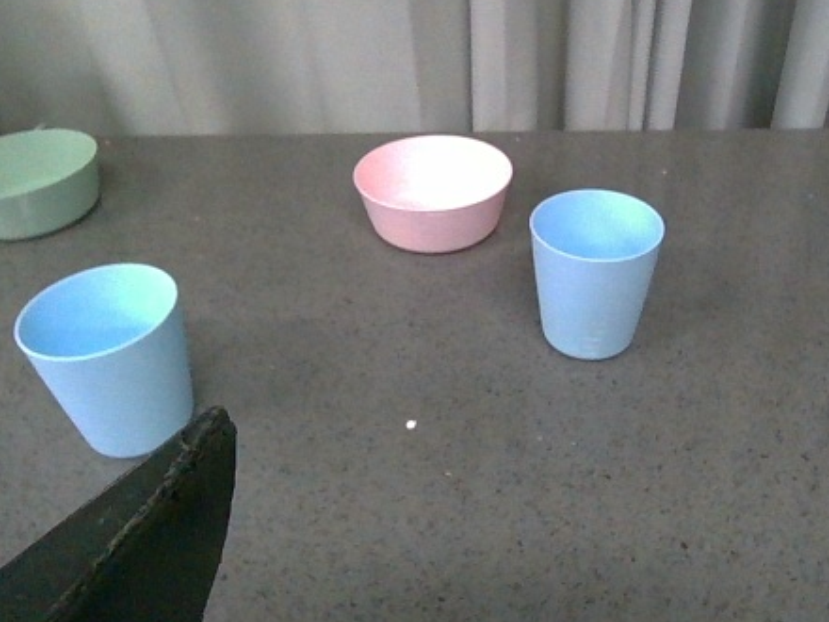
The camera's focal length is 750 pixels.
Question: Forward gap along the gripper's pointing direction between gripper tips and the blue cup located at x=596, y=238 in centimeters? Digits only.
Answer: 34.0

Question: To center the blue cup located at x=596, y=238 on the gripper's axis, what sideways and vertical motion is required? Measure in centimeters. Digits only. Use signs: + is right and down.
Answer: (+6.3, +15.8)

